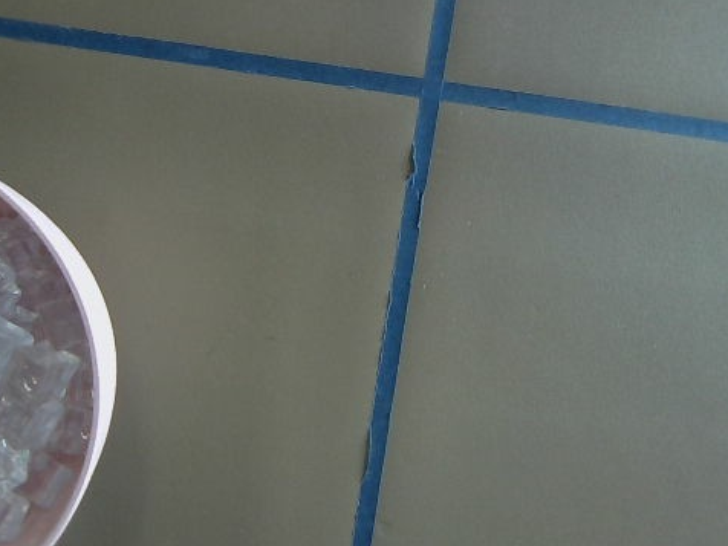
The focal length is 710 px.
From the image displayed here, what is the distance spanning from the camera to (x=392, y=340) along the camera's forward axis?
1.216 feet

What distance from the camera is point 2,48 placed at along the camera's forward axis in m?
0.361

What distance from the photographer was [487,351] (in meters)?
0.371

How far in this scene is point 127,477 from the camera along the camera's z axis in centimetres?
37.6

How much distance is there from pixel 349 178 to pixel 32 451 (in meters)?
0.197

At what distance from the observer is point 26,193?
365mm

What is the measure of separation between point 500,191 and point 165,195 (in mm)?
174

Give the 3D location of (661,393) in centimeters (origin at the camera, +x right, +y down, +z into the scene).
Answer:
(15.5, 6.3, 37.3)

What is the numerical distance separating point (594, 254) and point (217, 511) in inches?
9.40

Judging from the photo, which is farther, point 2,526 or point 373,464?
point 373,464

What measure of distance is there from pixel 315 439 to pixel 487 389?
0.307 feet

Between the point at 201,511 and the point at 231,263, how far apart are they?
0.132 metres

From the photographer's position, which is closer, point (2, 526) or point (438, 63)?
point (2, 526)

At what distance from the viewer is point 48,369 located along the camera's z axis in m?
0.317

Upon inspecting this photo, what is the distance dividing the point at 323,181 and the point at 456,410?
0.139 metres

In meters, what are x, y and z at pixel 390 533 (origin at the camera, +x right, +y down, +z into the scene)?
(0.014, 0.137, 0.378)

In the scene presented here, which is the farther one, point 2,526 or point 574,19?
point 574,19

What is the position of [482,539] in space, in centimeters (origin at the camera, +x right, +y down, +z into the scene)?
(6.2, 14.0, 37.8)

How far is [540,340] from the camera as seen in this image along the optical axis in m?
0.371

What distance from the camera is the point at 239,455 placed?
1.229ft

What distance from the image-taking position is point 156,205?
36.6cm
